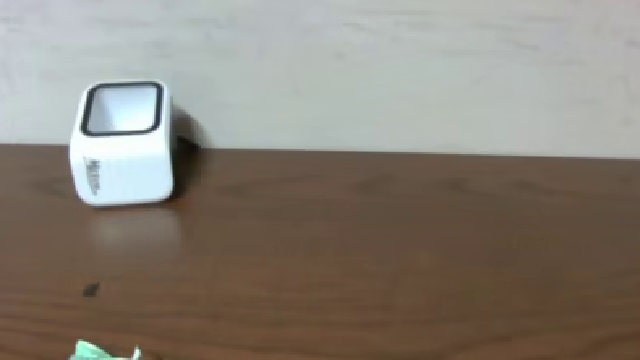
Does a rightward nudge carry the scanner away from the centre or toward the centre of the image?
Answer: toward the centre
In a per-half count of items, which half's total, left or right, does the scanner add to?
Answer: left
